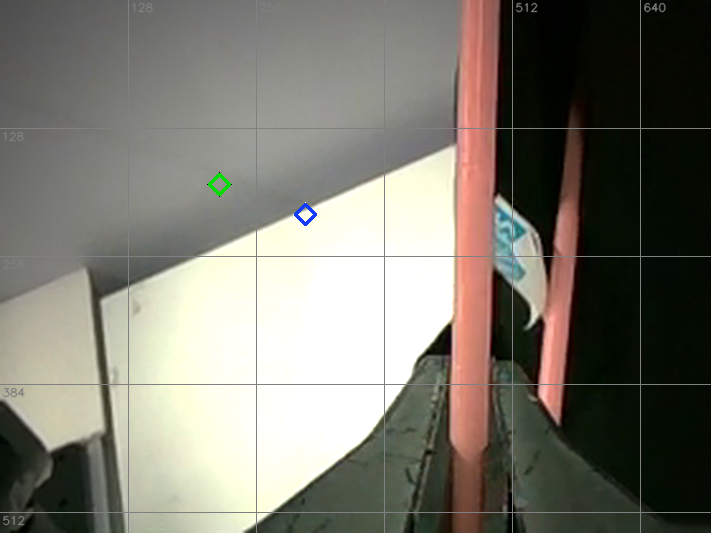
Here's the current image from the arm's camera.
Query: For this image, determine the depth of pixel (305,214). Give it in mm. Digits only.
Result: 822
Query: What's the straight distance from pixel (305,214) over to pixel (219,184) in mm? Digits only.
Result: 77
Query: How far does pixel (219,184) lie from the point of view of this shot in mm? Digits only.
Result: 836
